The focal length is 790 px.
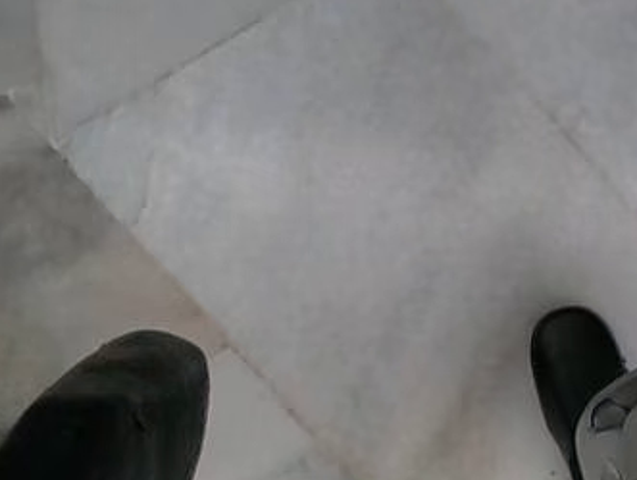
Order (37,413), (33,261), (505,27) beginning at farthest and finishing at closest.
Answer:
(33,261) → (505,27) → (37,413)

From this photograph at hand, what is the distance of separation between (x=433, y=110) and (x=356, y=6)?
101 millimetres

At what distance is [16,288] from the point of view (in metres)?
0.710

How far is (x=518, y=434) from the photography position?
1.985ft

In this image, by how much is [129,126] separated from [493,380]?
363 mm

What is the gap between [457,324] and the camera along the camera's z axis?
61.6 cm

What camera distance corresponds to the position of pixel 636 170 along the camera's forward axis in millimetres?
584

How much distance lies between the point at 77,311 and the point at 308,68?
285 mm

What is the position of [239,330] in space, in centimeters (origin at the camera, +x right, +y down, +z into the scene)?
(-6.4, 7.6, 66.0)

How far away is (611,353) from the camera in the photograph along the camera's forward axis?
571mm

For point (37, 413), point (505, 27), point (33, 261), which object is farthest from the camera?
point (33, 261)

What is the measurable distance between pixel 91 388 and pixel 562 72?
1.889ft

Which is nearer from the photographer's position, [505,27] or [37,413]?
[37,413]

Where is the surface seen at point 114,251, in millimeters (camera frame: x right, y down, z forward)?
(-170, 11, 686)

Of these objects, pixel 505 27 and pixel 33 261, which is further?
pixel 33 261

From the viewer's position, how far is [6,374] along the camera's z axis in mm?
716

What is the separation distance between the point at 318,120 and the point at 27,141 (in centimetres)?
25.2

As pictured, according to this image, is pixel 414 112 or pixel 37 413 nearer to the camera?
pixel 37 413

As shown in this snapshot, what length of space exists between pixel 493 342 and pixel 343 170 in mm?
182

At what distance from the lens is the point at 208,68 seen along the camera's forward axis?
0.661 metres

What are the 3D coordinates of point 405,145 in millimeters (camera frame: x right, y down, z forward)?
(69, -74, 625)

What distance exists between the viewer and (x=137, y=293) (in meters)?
0.682

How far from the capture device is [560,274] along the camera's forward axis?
597mm
